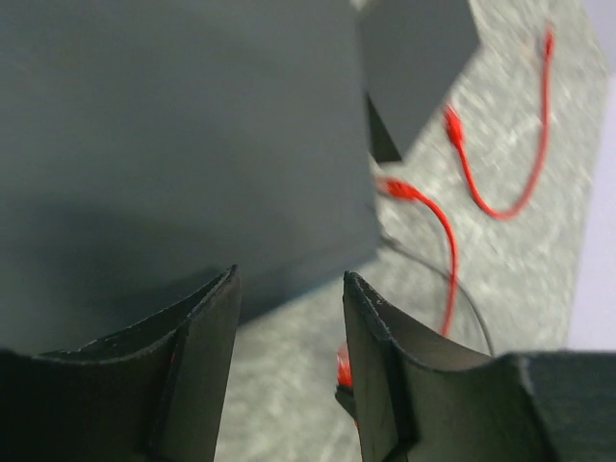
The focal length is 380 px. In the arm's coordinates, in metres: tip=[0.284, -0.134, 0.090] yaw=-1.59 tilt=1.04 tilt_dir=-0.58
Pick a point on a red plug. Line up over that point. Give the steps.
Red plug: at (452, 119)
Spot straight below the gripper: (243, 267)
Error right in the image ≈ 0.241 m
Error up in the image ≈ 0.112 m
Image right, in the arm's axes = (cos(yaw), sin(yaw)) = (cos(-1.59), sin(-1.59)) = (-0.019, -1.000)
Image up, in the arm's axes = (-sin(yaw), cos(yaw)) = (1.000, -0.019)
Move = error right × image right + error up × image up = 0.241 × (-0.019, -1.000) + 0.112 × (1.000, -0.019) = (0.107, -0.243) m
Goal = tip + move = (0.284, -0.134) + (0.107, -0.243) = (0.391, -0.377) m
Distance to move = √(0.107² + (-0.243)²) = 0.266 m
Lined up to begin with (within 0.02 m)? 0.266 ≥ 0.02, so no
